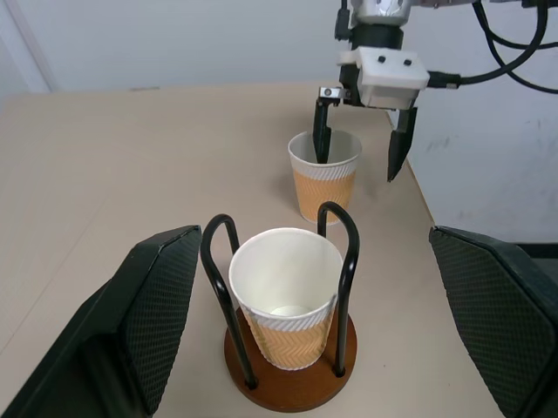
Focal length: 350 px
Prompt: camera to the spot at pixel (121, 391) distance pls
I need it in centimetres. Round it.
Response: 6 centimetres.

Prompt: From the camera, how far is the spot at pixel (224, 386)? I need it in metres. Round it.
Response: 0.26 metres.

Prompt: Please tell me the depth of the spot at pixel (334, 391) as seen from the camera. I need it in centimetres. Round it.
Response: 24 centimetres.

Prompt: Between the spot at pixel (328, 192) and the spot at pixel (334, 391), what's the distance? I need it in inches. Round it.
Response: 7 inches.

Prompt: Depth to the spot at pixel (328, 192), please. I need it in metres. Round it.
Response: 0.35 metres.

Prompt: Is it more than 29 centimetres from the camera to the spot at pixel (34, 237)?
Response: Yep.

